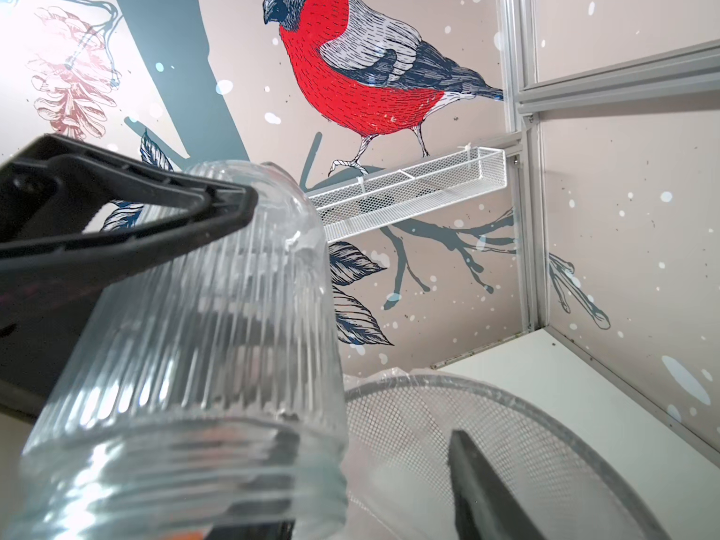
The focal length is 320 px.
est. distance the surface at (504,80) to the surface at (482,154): 5.2 inches
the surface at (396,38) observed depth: 19.2 inches
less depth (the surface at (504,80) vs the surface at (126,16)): the surface at (126,16)
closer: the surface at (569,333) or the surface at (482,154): the surface at (482,154)
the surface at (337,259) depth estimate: 23.3 inches
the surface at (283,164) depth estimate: 20.6 inches
